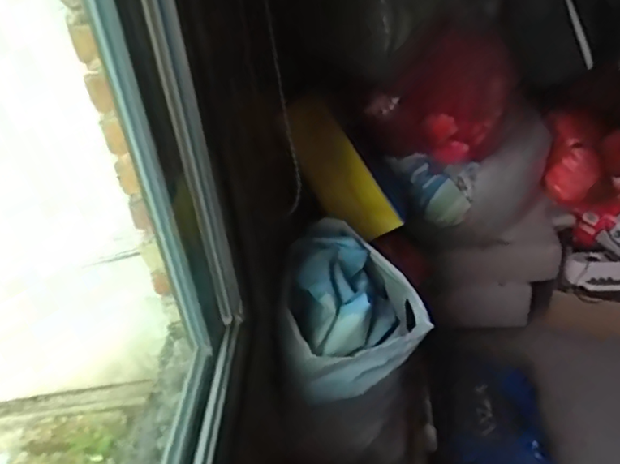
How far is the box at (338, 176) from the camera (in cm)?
118.2
